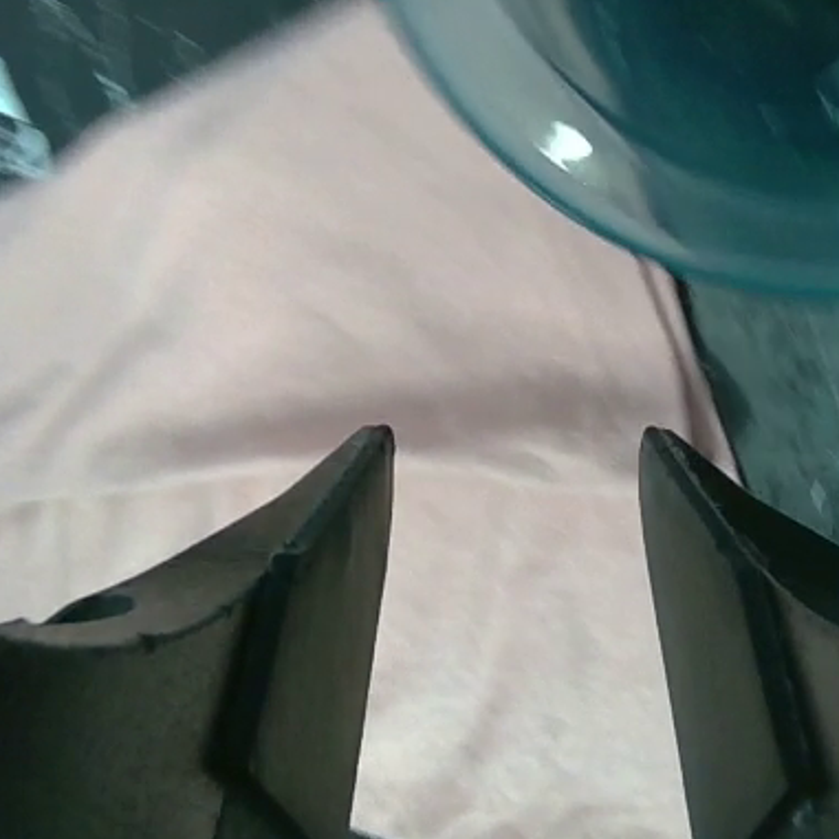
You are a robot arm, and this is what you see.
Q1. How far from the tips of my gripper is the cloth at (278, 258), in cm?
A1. about 15.0 centimetres

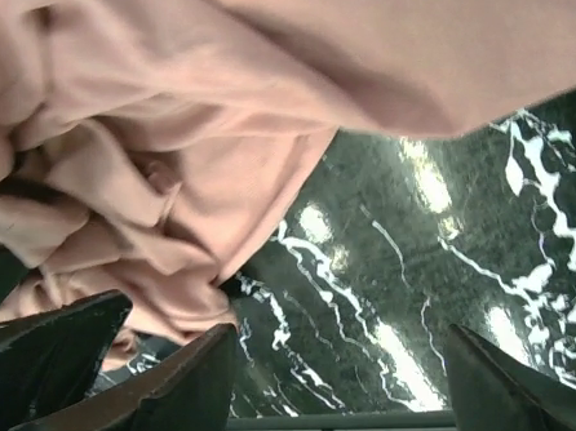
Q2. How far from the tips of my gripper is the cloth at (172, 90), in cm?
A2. about 10.8 centimetres

